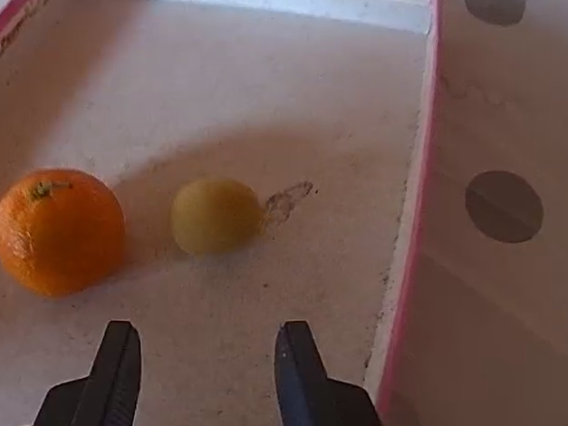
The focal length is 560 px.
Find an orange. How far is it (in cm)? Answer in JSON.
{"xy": [60, 225], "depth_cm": 14.7}
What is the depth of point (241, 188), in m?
0.16
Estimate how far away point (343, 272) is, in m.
0.16
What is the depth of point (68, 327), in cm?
16.1
